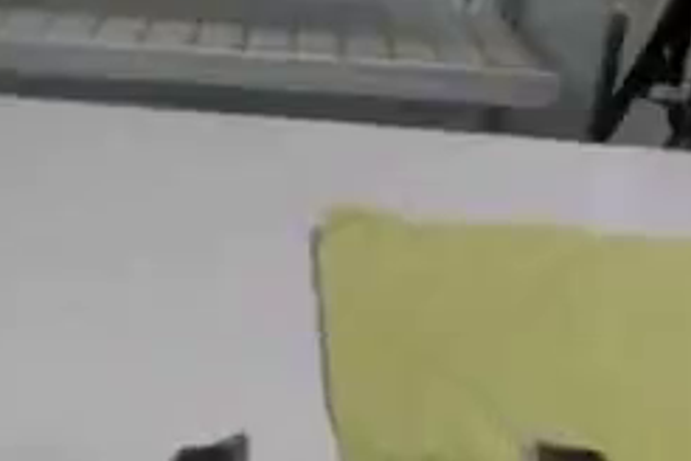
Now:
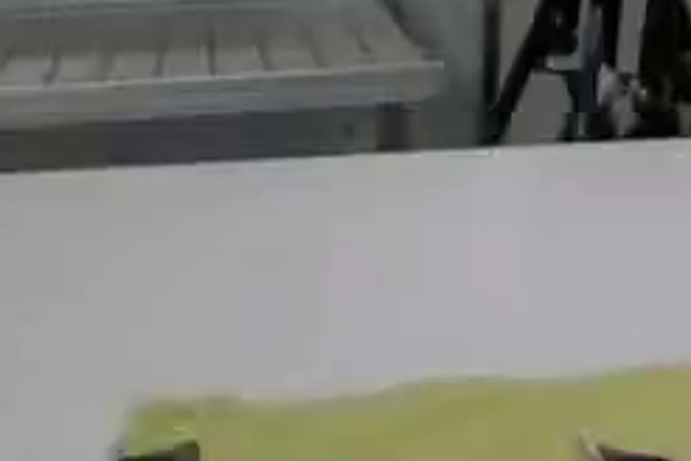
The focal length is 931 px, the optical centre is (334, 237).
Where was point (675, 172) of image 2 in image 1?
out of view
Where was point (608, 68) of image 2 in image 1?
out of view
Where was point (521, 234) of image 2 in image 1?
[637, 218]
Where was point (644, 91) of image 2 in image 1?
out of view
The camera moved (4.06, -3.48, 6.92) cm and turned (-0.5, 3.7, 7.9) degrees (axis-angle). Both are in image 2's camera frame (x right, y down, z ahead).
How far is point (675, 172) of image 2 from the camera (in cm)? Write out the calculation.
In image 1: out of view, so can't triangulate
Depth by eye: about 54.1 cm
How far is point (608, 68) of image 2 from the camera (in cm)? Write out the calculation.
In image 1: out of view, so can't triangulate
Depth by eye: about 112.0 cm
